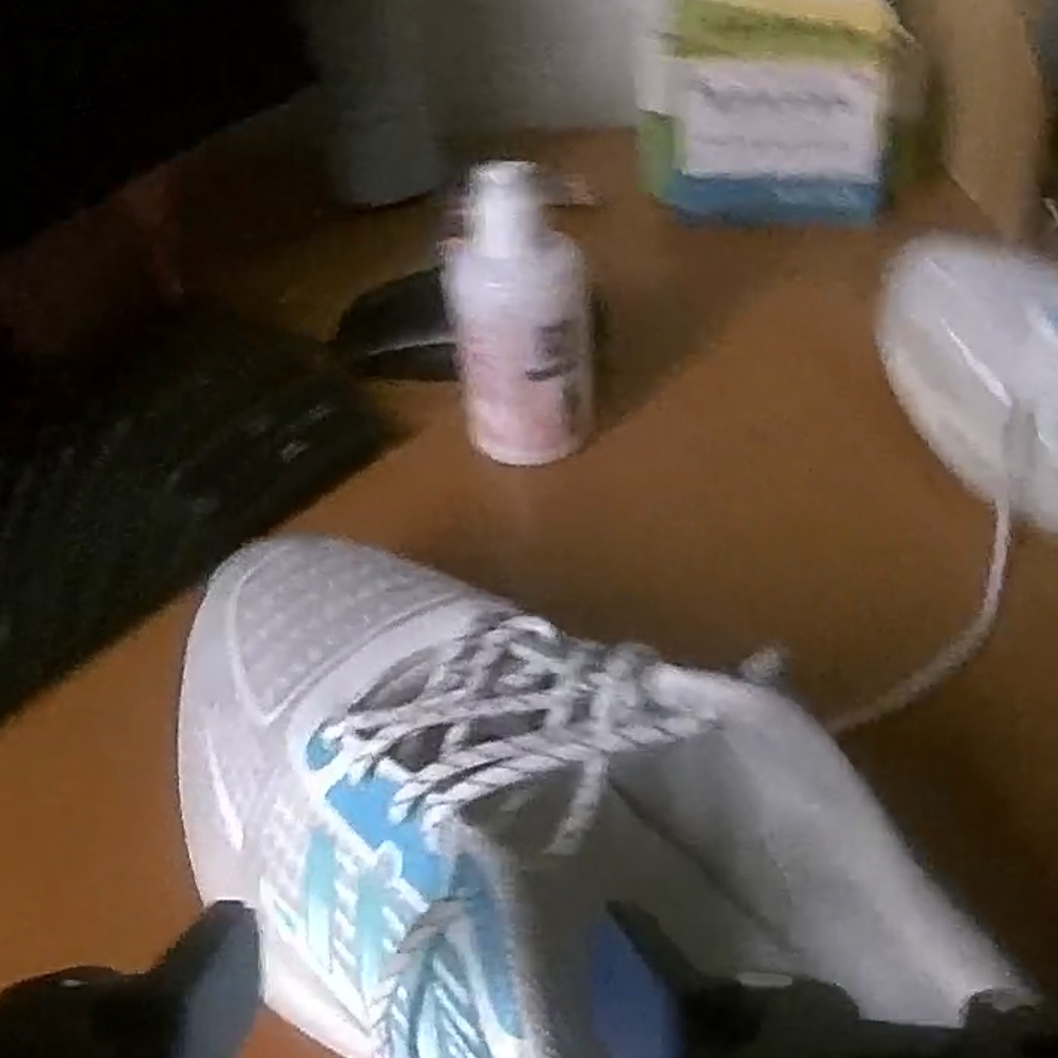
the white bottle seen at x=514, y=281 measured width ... 45 mm
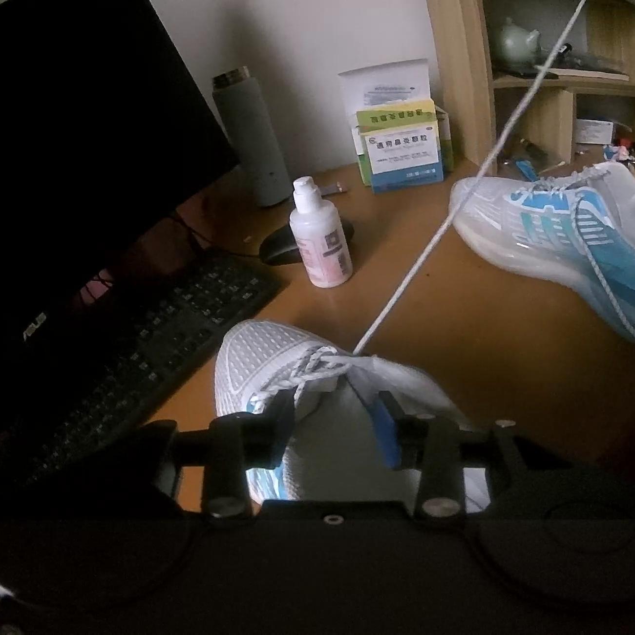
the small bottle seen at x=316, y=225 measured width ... 43 mm
